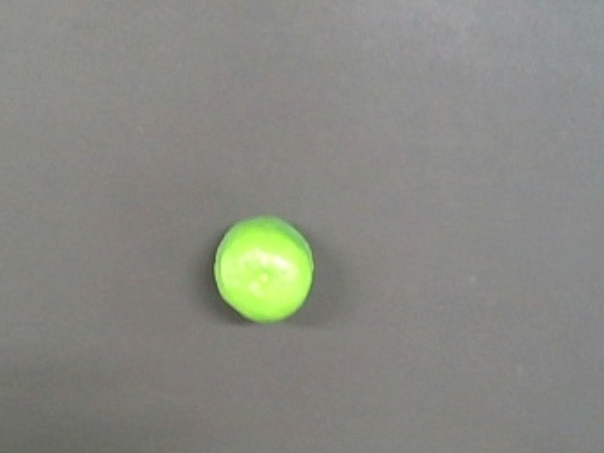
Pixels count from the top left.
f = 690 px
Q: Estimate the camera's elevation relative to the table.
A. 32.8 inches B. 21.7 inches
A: B
